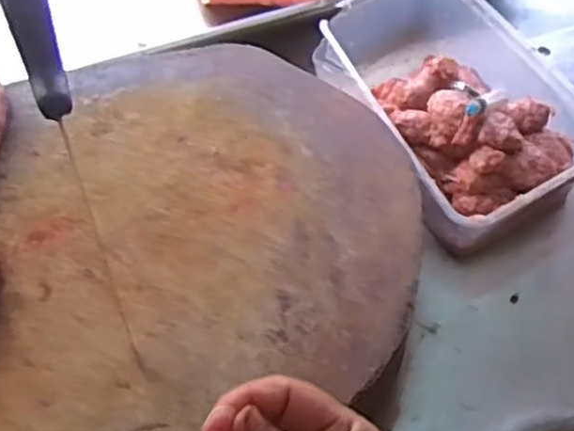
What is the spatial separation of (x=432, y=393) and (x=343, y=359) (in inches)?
4.90

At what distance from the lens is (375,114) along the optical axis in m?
0.588

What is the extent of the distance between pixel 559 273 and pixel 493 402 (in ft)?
0.417

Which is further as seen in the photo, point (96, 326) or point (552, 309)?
point (552, 309)

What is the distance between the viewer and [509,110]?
1.952 ft

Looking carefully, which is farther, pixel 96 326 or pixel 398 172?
pixel 398 172

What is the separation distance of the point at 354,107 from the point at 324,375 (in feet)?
0.749

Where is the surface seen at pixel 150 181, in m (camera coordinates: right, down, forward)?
(-0.102, -0.025, 0.556)

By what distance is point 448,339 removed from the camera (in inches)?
22.92

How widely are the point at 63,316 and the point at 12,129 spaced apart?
17.0cm

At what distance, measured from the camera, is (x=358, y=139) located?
56.9 cm

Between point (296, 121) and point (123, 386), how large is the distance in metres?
0.240

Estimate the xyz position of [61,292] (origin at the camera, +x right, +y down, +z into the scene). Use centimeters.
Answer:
(-15.5, 5.4, 50.8)

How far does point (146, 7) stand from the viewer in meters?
0.847

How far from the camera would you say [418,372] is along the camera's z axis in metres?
0.565

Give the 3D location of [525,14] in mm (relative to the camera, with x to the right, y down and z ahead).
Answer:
(245, -204, 758)

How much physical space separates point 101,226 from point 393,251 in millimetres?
209

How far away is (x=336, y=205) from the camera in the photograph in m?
0.535

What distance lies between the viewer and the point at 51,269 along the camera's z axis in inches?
20.50

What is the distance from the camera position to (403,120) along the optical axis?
608mm
